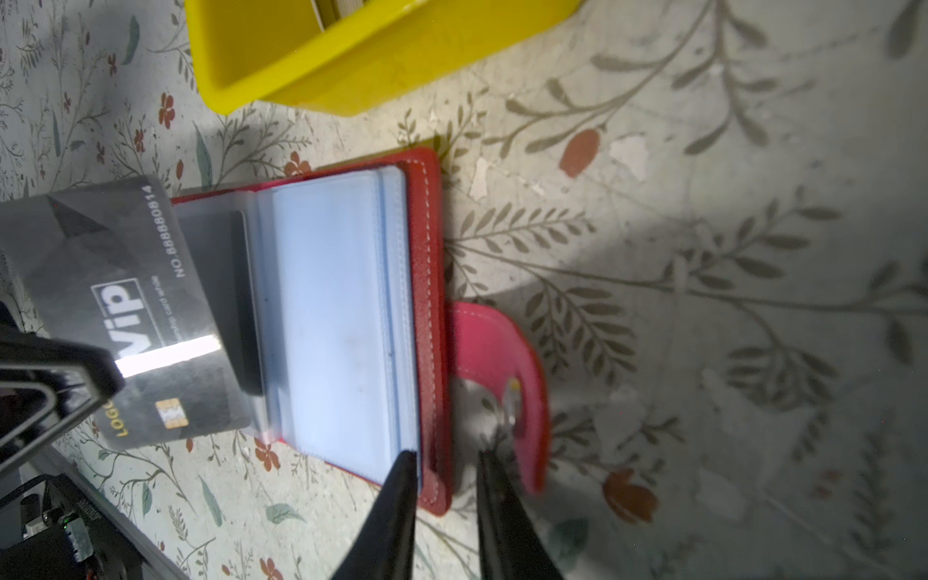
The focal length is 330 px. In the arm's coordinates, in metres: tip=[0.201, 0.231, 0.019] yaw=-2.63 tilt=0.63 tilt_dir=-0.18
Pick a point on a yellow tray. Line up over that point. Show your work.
Yellow tray: at (262, 51)
Spot straight below the gripper: (450, 462)
Offset right in the picture ≈ -0.044 m
Offset up in the picture ≈ 0.110 m
Picture right, in the arm's axes = (cos(yaw), sin(yaw)) = (cos(-2.63), sin(-2.63)) = (-0.872, -0.490)
Picture up, in the arm's axes = (-sin(yaw), cos(yaw)) = (0.490, -0.872)
Move = offset right × picture right + offset up × picture up = -0.044 × (-0.872, -0.490) + 0.110 × (0.490, -0.872) = (0.092, -0.074) m
Target = tip + move = (0.201, 0.231) + (0.092, -0.074) = (0.293, 0.157) m
Distance to move = √(0.092² + (-0.074)²) = 0.118 m
Lined up before moving (within 0.02 m)? 0.118 ≥ 0.02, so no
